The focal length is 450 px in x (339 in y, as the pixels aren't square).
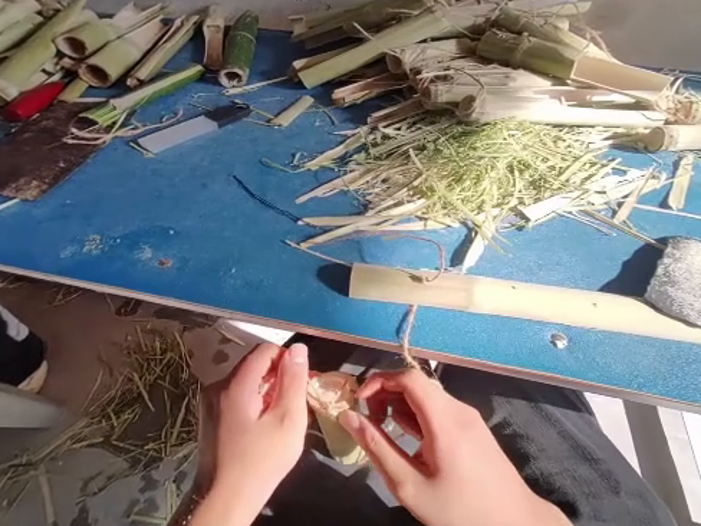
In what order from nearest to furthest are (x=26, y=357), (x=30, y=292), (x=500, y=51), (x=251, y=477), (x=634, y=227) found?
(x=251, y=477) → (x=634, y=227) → (x=500, y=51) → (x=26, y=357) → (x=30, y=292)

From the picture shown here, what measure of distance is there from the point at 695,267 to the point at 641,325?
0.091 m

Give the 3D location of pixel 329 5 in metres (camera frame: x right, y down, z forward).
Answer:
(-0.030, -0.502, 0.607)

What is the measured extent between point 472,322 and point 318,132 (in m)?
0.297

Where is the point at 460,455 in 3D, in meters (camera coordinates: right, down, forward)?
(0.065, 0.148, 0.291)

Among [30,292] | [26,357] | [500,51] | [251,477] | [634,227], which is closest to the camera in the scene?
[251,477]

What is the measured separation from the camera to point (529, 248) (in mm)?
372

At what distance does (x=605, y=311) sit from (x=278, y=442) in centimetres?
24.2

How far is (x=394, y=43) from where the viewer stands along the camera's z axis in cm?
46.3

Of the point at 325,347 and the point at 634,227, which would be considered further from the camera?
the point at 325,347

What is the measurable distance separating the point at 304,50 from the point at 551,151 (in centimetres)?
40.0

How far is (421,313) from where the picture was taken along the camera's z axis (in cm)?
32.3

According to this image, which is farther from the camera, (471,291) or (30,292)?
(30,292)

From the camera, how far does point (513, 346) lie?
12.40 inches

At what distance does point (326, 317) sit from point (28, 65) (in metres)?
0.501

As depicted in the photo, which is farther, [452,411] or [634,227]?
[634,227]

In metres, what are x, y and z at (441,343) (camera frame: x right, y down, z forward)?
(0.059, 0.068, 0.309)

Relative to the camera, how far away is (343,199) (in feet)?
1.293

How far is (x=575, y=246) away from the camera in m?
0.377

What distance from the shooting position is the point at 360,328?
315 mm

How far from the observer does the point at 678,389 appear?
0.300 metres

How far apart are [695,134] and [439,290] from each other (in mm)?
360

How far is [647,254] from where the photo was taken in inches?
15.02
